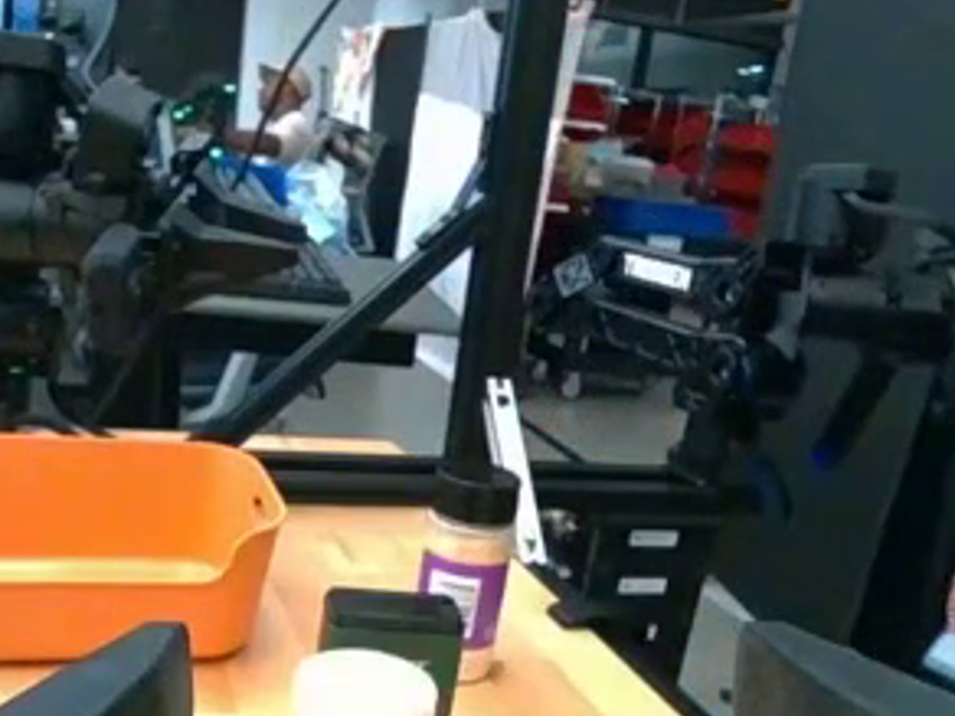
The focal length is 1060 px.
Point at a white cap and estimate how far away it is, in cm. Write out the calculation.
Position in the image: (364, 691)
Edges: (295, 701), (436, 701)
Span in pixels = 436 - 295 = 141 px
Actual span: about 4.3 cm
Depth = focal length * actual span / span in pixels = 1060 * 4.3 / 141 = 32.3 cm
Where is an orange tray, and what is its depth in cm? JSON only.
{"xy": [60, 541], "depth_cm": 64.1}
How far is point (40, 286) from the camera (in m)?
0.673
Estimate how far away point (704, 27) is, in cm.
376.6
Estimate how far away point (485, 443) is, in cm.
82.1
